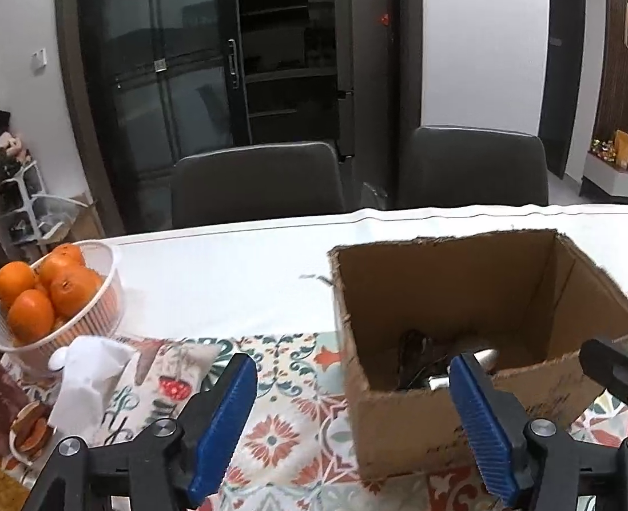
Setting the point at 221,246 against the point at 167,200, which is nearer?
the point at 221,246

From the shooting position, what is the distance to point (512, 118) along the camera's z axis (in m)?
1.297

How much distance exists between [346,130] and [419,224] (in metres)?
1.137

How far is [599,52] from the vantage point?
1638 mm

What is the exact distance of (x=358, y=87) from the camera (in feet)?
4.810

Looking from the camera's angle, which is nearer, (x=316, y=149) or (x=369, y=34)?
(x=316, y=149)

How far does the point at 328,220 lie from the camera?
0.643m

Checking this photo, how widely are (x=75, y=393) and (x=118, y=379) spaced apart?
0.194 ft

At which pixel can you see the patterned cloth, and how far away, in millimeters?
(294, 428), 313 millimeters

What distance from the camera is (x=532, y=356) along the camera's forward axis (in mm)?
330

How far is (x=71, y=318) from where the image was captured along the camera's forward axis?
1.222 ft

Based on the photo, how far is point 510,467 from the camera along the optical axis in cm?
6.0

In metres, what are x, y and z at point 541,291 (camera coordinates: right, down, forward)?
(0.244, 0.037, 0.320)

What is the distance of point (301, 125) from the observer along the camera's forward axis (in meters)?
3.150

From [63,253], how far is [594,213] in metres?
1.024

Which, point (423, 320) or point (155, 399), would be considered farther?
point (423, 320)

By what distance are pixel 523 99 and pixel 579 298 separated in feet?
4.570

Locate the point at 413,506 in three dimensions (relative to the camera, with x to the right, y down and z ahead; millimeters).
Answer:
(78, 212, 233)
